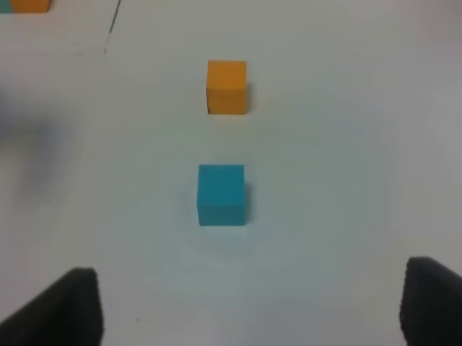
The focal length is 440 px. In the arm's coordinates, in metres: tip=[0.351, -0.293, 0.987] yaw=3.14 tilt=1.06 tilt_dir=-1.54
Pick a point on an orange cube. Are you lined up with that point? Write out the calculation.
Orange cube: pixel (227, 86)
Where the gripper would land if lowered straight down: below the picture
Gap right in the picture ≈ -0.006 m
Gap up in the picture ≈ 0.300 m
Picture right, in the arm's axes = (cos(yaw), sin(yaw)) = (cos(3.14), sin(3.14)) = (-1.000, 0.002)
Picture up, in the arm's axes = (-sin(yaw), cos(yaw)) = (-0.002, -1.000)
Move = gap right * picture right + gap up * picture up = -0.006 * (-1.000, 0.002) + 0.300 * (-0.002, -1.000) = (0.005, -0.300) m
New position = tip + move = (0.351, -0.293) + (0.005, -0.300) = (0.356, -0.593) m
Distance to move = sqrt(0.005^2 + (-0.300)^2) = 0.300 m
Lined up (within 0.02 m)? 0.300 >= 0.02, so no
